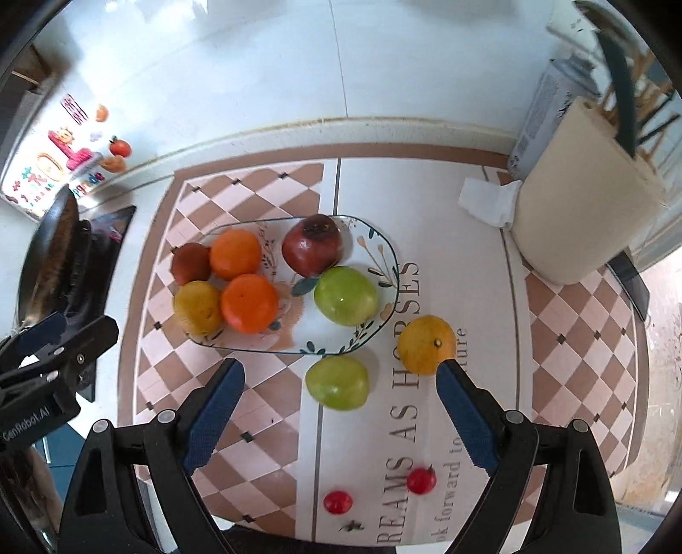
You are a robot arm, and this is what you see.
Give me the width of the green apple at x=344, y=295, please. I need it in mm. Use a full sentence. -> The breadth of the green apple at x=344, y=295 is about 59 mm.
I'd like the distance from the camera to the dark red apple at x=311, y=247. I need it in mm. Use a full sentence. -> The estimated depth of the dark red apple at x=311, y=247 from the camera is 248 mm.
